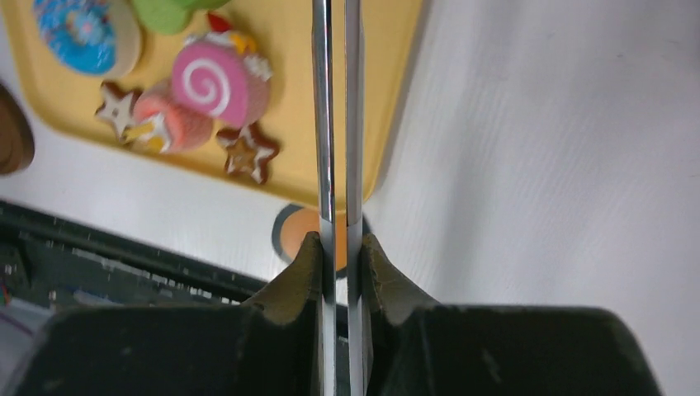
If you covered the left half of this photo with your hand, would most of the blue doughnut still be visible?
no
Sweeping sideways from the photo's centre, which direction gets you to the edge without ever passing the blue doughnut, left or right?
right
